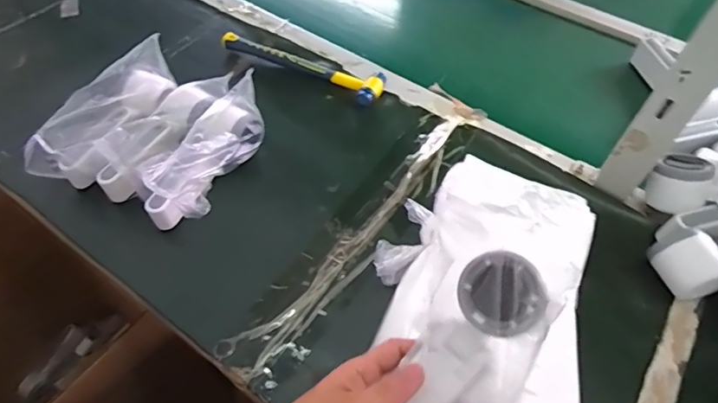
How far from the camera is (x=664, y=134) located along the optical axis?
1.611ft

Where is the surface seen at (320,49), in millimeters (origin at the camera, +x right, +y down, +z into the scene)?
(-57, -226, 725)

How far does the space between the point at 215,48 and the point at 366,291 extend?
1.478 feet

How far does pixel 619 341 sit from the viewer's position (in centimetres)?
47.0

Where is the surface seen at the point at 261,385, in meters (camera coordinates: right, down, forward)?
(-0.089, 0.167, 0.450)

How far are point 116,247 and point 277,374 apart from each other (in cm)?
24.2

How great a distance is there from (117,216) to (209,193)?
0.107 m

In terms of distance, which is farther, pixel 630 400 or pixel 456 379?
pixel 630 400

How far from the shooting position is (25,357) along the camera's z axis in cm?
99.5

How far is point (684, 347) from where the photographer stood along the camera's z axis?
1.596 ft

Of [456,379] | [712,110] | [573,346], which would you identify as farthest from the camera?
[712,110]

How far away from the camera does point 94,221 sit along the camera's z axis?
22.10 inches

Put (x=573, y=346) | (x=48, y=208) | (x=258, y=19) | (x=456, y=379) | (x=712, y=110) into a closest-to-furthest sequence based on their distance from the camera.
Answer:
(x=456, y=379)
(x=573, y=346)
(x=48, y=208)
(x=712, y=110)
(x=258, y=19)

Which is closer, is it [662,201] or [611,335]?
[611,335]

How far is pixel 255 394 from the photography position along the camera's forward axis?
0.447 metres

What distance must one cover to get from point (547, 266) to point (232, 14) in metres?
0.609

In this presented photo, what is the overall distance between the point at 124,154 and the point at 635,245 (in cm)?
57.4

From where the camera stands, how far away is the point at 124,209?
56.3 cm

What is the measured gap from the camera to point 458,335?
13.98 inches

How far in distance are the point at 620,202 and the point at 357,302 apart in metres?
0.334

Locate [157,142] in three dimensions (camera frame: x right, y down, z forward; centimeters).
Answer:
(-23.2, -6.8, 56.1)

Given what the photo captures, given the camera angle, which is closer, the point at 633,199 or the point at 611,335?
the point at 611,335

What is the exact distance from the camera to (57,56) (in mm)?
701
